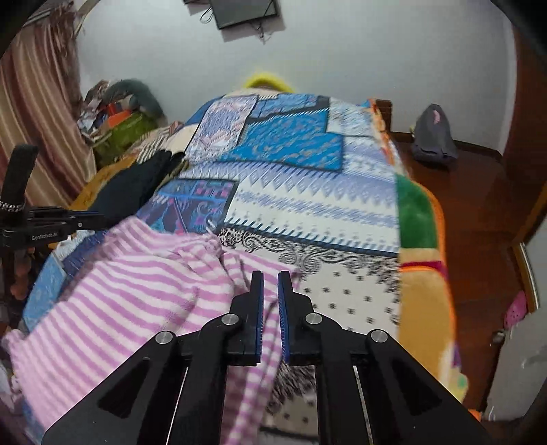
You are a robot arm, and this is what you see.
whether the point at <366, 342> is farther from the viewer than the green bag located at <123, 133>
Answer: No
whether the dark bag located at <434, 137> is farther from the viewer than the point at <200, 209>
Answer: Yes
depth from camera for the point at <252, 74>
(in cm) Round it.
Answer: 115 centimeters.
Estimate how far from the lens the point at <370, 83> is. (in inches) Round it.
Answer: Roughly 40 inches from the viewpoint.
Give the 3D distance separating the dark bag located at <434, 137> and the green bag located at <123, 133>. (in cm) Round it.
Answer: Just about 215 centimeters.
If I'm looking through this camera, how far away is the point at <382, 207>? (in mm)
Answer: Close to 250 millimeters.
